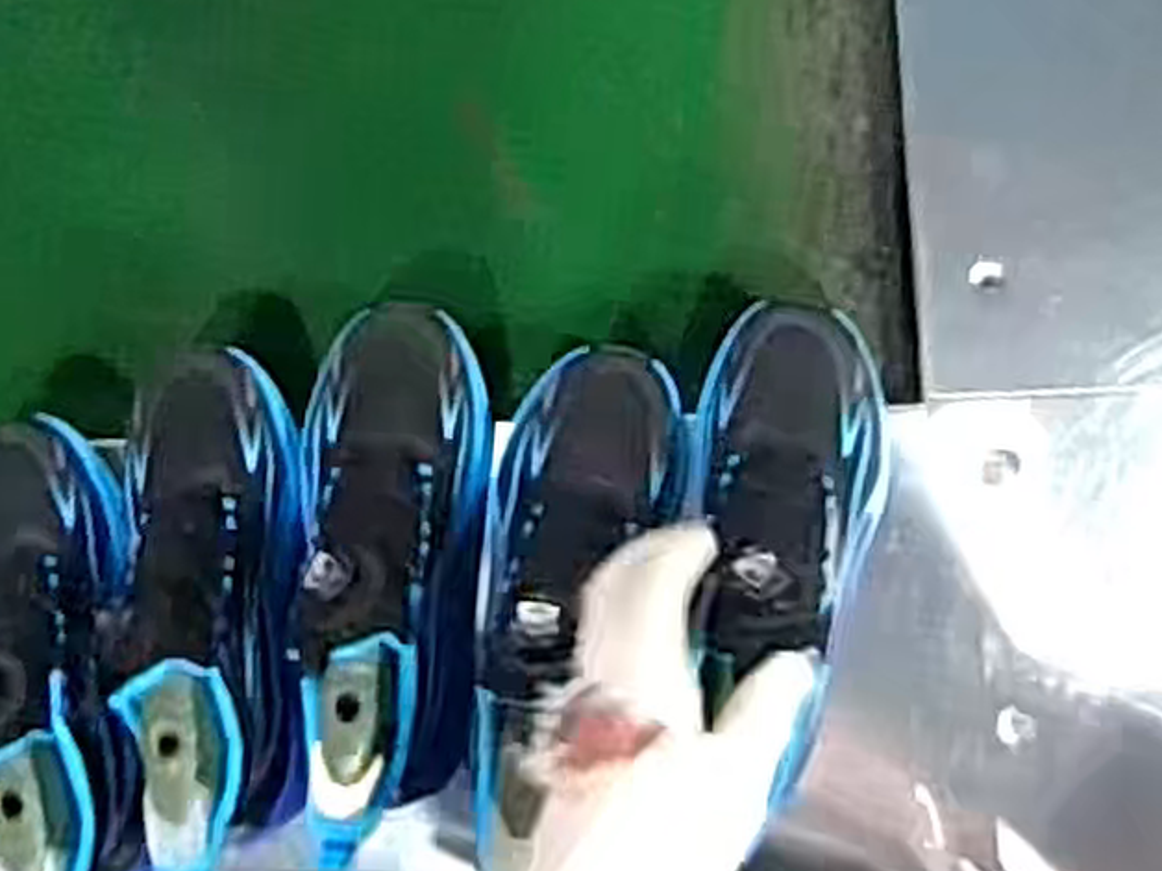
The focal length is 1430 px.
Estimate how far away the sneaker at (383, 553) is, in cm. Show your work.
Edges: (369, 306), (348, 863)
Real span across the line of sight ~ 26.7 cm
Span in pixels = sqrt((369 - 348)**2 + (863 - 306)**2) = 557 px
Distance = focal length * real span / span in pixels = 1430 * 26.7 / 557 = 68.5 cm
